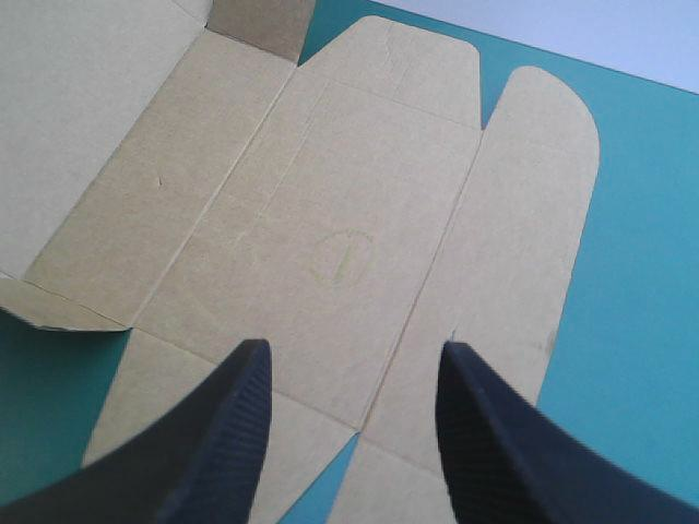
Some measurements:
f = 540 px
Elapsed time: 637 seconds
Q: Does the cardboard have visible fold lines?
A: Yes, the cardboard has visible fold lines.
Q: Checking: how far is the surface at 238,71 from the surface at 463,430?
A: Roughly 49.4 cm in a straight line.
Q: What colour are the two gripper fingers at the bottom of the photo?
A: The two gripper fingers are black.
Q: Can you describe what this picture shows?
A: A creased, unfolded piece of brown cardboard lies on a teal surface, with two dark gripper fingers reaching in from the bottom edge.
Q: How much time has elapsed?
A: The elapsed time is 637 seconds.
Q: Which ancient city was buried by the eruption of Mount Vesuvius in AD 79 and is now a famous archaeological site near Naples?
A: The city was Pompeii.
